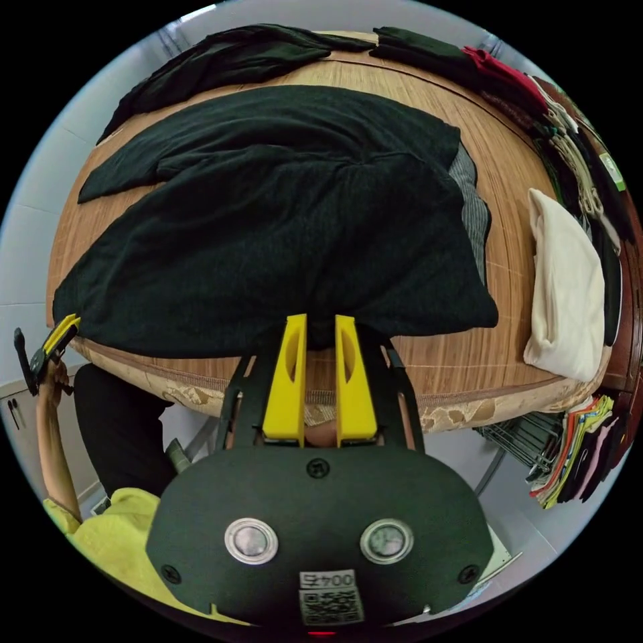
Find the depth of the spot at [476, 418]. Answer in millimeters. 207
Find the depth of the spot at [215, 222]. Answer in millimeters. 169
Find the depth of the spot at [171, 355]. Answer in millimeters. 193
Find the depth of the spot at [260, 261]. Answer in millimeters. 173
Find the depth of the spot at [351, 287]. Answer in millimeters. 178
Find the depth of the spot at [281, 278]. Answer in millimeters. 174
